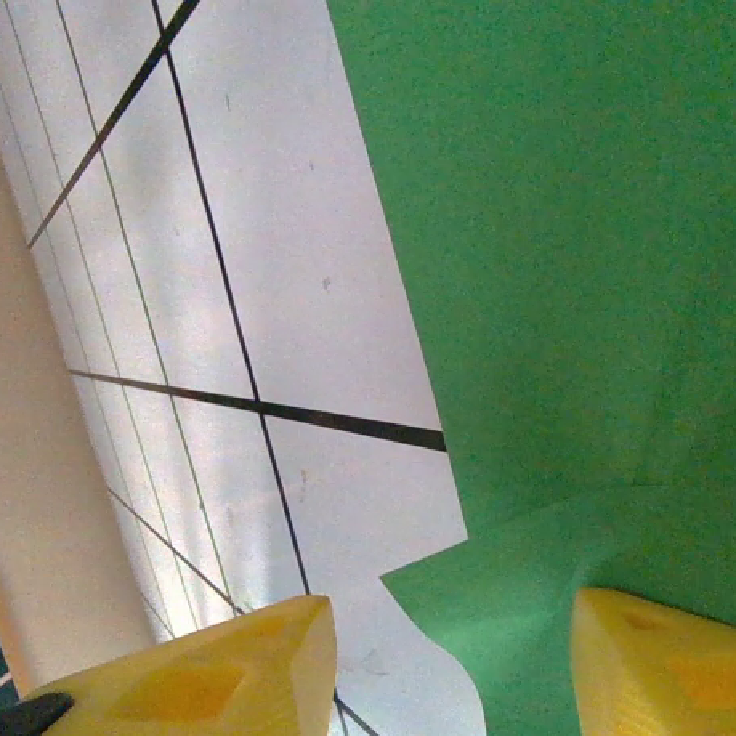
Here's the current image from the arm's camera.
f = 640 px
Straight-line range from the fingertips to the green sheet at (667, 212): 63 mm.
